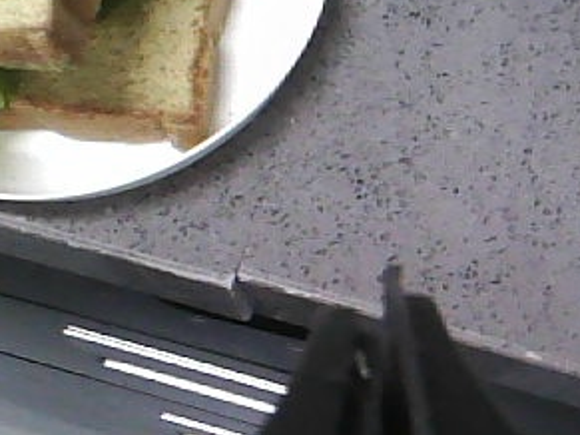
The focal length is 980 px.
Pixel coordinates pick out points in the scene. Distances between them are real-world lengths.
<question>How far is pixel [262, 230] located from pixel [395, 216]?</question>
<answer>4.4 centimetres</answer>
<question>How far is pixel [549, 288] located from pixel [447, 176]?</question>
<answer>4.9 centimetres</answer>
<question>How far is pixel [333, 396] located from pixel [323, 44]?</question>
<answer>27.1 centimetres</answer>
